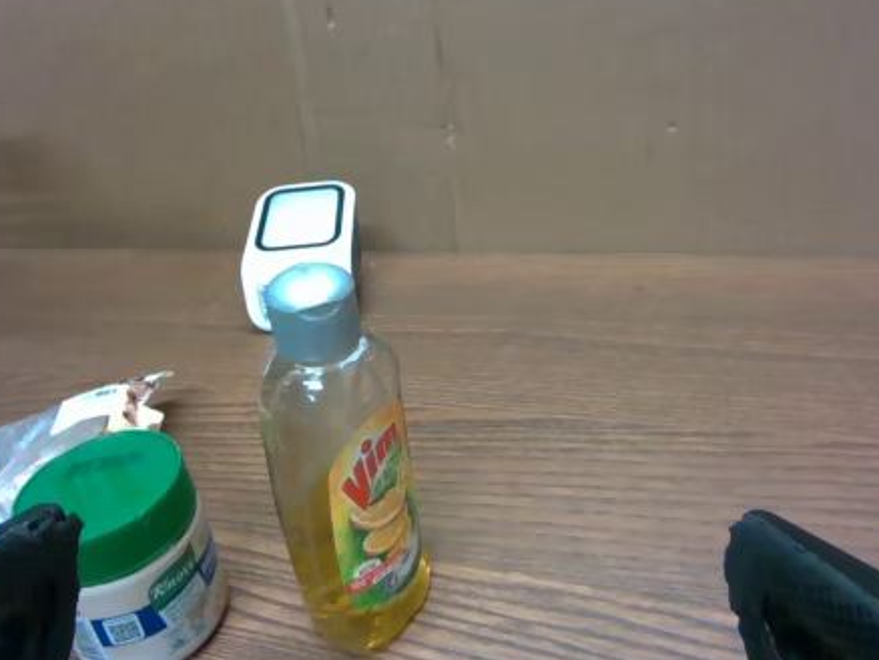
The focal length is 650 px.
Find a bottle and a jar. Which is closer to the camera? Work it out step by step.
Bottle: pixel (336, 446), depth ≈ 22.7 cm
Jar: pixel (117, 482), depth ≈ 26.1 cm
Compare the depths: 22.7 < 26.1
Answer: bottle
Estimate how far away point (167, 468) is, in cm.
26.5
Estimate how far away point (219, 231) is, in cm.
72.6
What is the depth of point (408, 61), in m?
0.578
